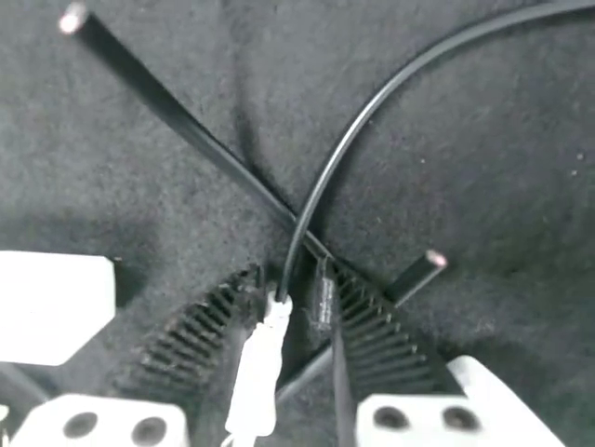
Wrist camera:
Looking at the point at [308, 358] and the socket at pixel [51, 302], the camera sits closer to the socket at pixel [51, 302].
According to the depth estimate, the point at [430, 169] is 0.104 m from the camera.
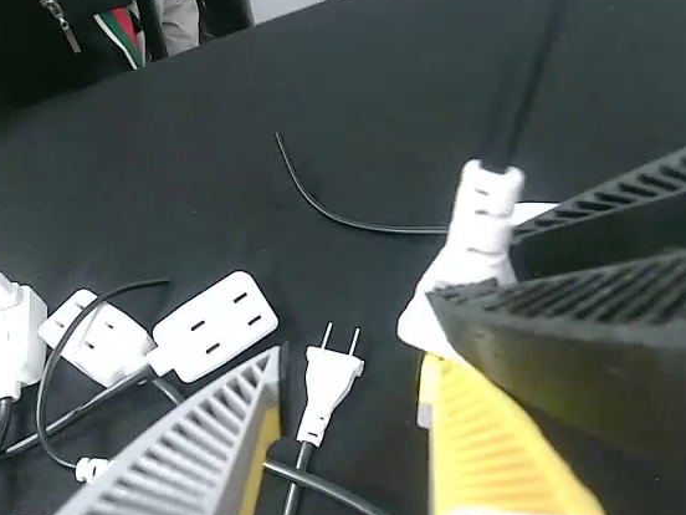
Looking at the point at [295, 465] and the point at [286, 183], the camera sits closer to the point at [295, 465].
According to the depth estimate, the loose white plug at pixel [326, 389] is 0.234 m from the camera.
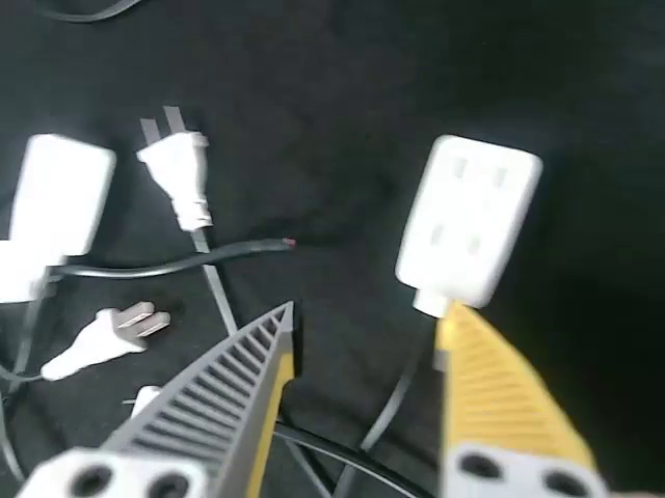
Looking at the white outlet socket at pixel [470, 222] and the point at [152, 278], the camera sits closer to the white outlet socket at pixel [470, 222].
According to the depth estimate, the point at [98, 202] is 0.208 m from the camera.
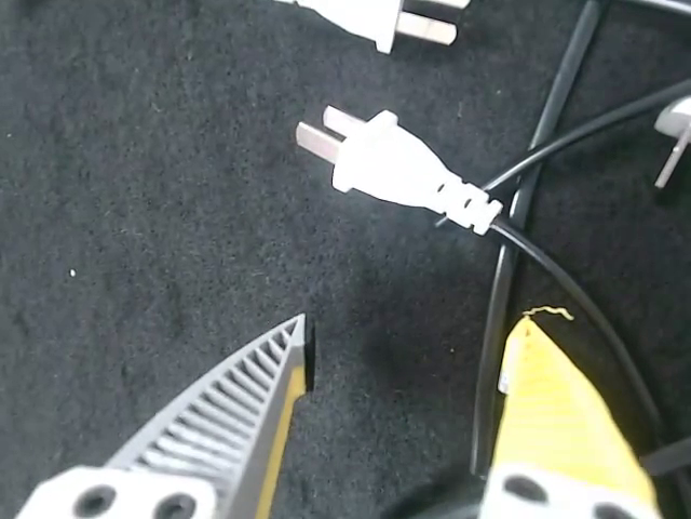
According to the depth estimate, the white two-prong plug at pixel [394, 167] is 0.118 m from the camera.
